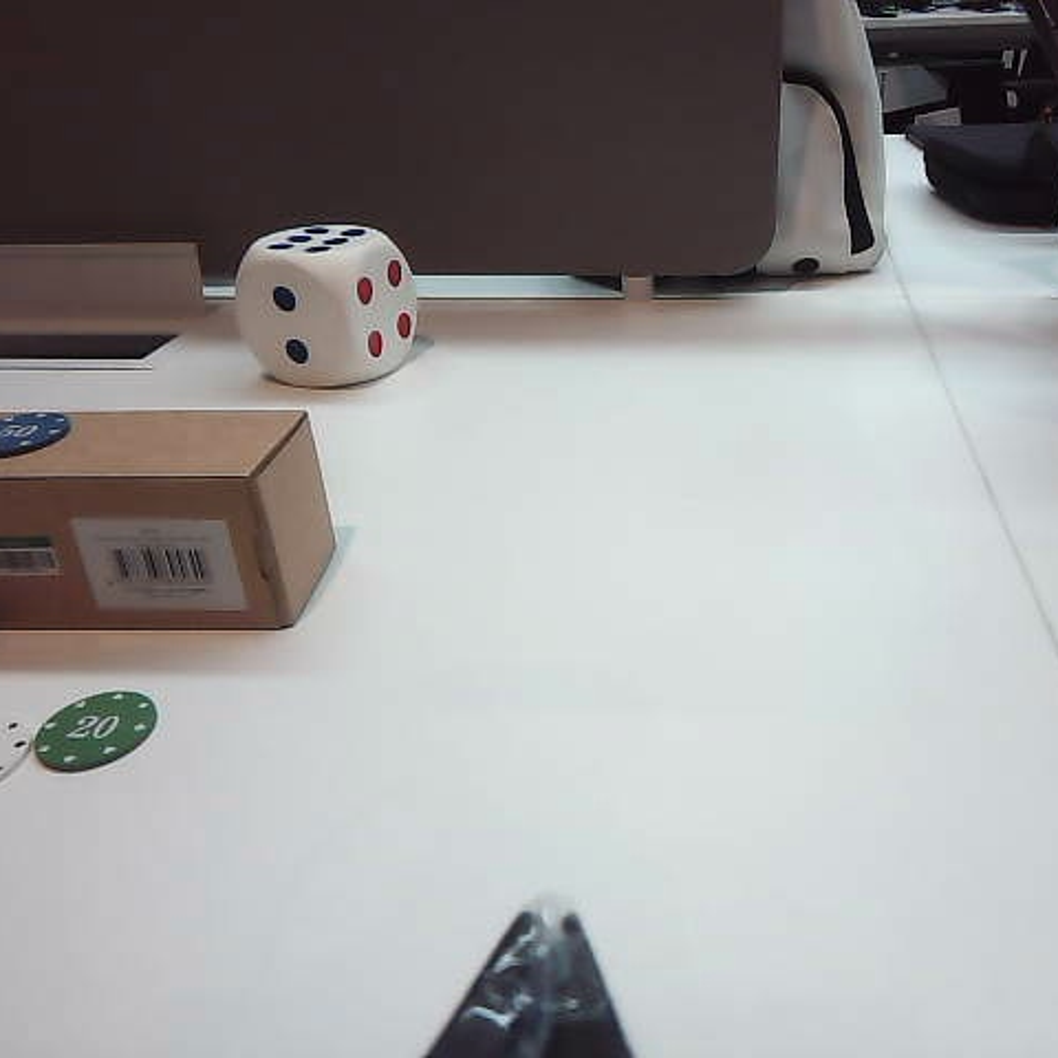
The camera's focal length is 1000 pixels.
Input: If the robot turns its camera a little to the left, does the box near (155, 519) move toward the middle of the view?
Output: Yes
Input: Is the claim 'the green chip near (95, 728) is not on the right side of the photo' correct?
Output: Yes
